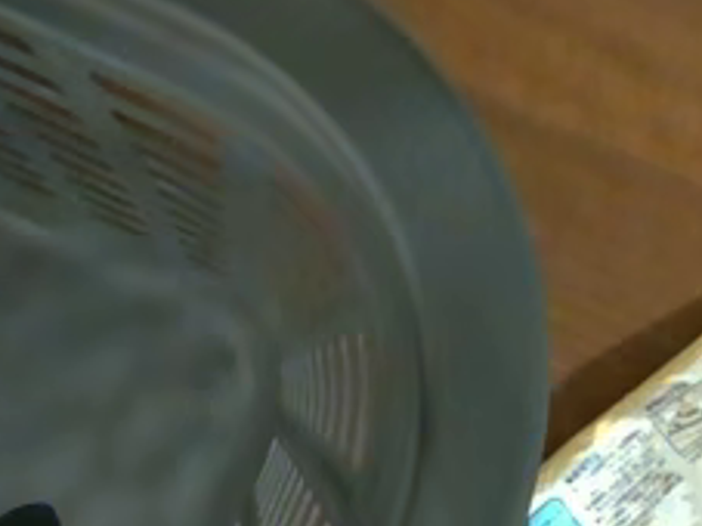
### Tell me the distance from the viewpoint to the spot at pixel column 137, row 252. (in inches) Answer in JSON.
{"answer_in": 15.6}

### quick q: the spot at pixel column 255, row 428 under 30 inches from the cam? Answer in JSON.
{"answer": true}

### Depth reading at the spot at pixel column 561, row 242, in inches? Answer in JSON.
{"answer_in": 17.0}

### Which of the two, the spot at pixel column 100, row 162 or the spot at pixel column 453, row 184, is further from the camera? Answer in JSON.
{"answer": "spot at pixel column 100, row 162"}

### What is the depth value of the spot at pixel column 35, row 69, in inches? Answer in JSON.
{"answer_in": 7.8}

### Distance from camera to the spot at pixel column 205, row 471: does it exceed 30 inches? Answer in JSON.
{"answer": false}

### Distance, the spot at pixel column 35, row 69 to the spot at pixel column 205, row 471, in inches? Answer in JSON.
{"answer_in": 8.8}

